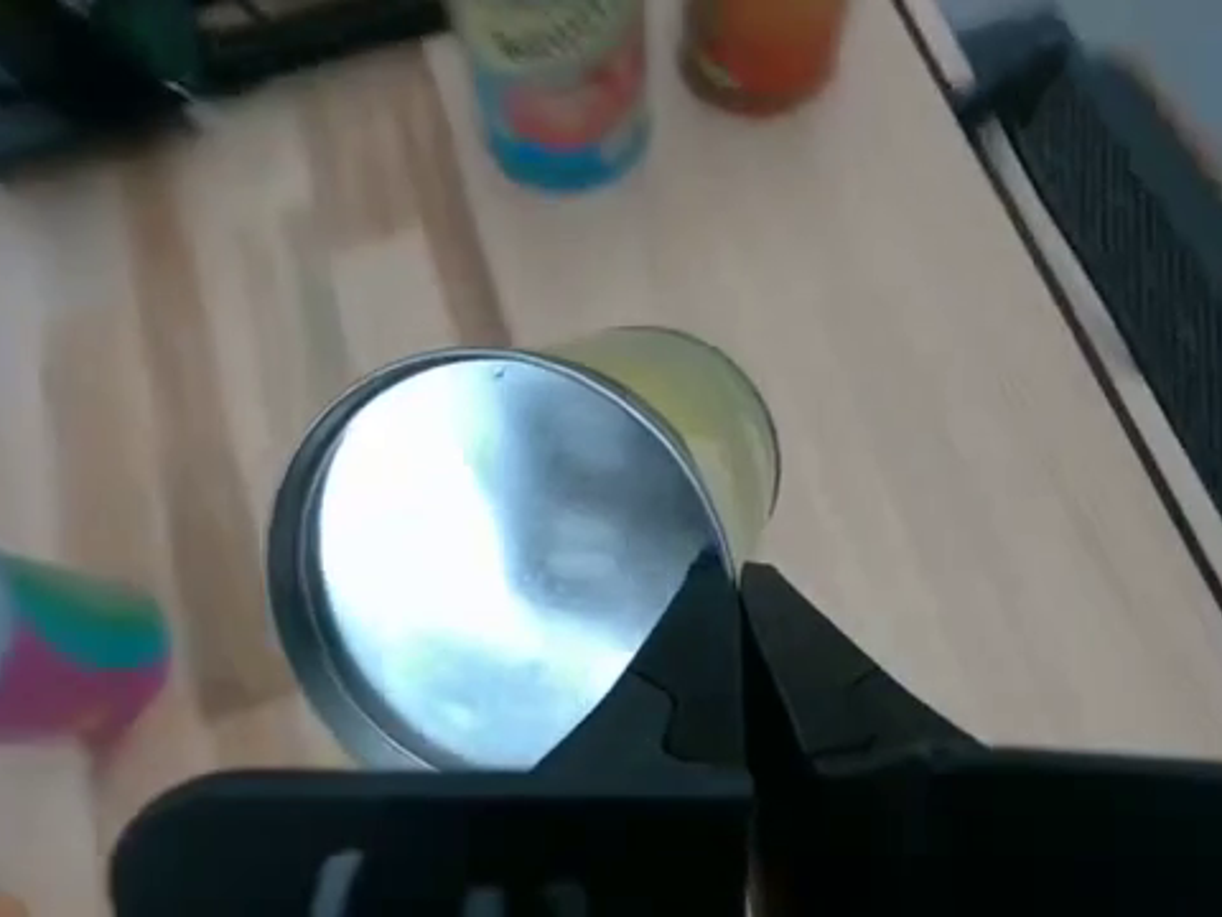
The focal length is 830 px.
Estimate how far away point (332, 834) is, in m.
0.033
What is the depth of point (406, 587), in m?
0.127
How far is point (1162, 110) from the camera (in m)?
1.433
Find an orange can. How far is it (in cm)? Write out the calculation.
Pixel: (759, 42)
Edges: (683, 57), (836, 57)
Size in the image = 836 - 683 = 153 px
Real size ≈ 5.9 cm
Depth = focal length · real size / size in the image = 830 · 5.9 / 153 = 32.0 cm
